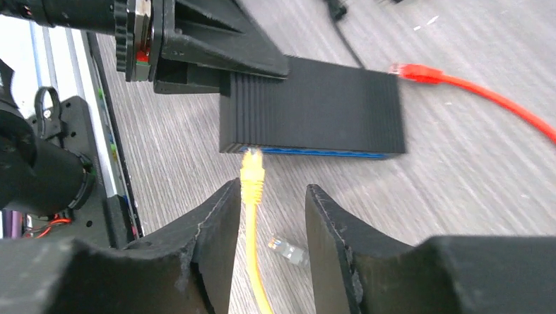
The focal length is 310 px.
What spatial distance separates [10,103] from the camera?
20.4 cm

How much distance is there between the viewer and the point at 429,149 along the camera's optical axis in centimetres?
25.4

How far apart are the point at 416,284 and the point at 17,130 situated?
0.252 meters

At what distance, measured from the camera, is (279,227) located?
251 millimetres

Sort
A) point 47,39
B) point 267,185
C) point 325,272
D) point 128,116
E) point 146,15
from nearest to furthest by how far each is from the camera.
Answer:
point 325,272 → point 146,15 → point 267,185 → point 128,116 → point 47,39

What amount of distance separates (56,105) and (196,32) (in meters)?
0.240

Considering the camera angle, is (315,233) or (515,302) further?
(315,233)

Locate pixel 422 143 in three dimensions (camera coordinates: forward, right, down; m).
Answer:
(0.257, 0.121, -0.011)

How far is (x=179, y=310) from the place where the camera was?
6.4 cm

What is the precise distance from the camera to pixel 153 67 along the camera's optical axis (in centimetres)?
17.7

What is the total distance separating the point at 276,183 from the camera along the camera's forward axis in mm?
266

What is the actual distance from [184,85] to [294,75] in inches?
2.90

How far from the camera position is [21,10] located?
0.155 metres

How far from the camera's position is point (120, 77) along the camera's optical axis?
33.9 cm

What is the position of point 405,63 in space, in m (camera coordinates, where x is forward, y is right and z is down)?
(0.285, 0.119, -0.087)

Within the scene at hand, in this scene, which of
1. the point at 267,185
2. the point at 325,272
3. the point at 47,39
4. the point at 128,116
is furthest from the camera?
the point at 47,39

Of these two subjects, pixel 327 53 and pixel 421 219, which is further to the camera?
pixel 327 53

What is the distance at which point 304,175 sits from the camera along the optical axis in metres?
0.264

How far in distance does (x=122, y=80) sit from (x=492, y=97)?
1.202ft

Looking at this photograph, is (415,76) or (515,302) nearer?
(515,302)

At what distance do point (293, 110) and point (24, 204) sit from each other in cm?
22.2

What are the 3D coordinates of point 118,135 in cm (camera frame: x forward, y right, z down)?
(32.3, -17.0, -2.3)

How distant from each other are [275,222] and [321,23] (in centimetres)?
21.0
